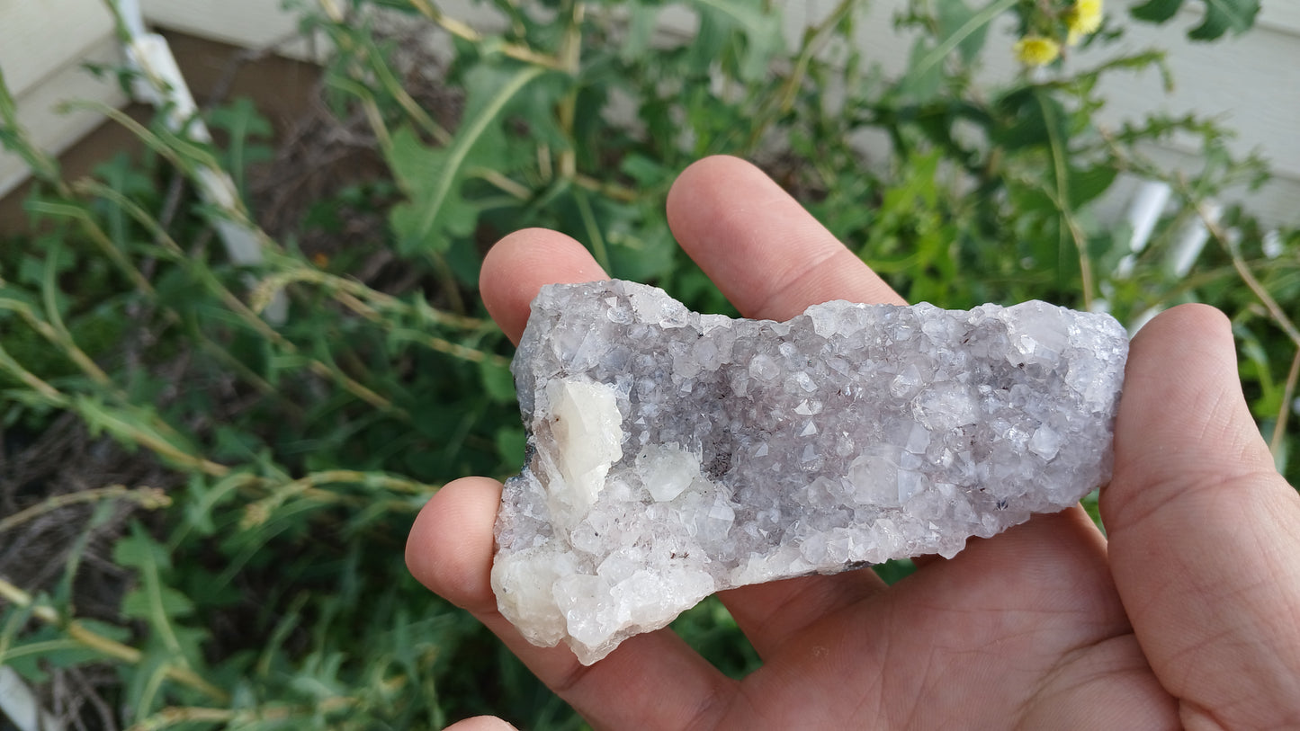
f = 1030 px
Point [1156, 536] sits 24.6 centimeters from the camera.
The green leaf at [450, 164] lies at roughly 34.4 centimeters from the camera.
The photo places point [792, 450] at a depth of 26.7 centimeters.
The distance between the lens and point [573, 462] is 26.4 centimeters.
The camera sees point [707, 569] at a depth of 26.3 centimeters.
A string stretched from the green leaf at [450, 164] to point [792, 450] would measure 15.7 centimeters.
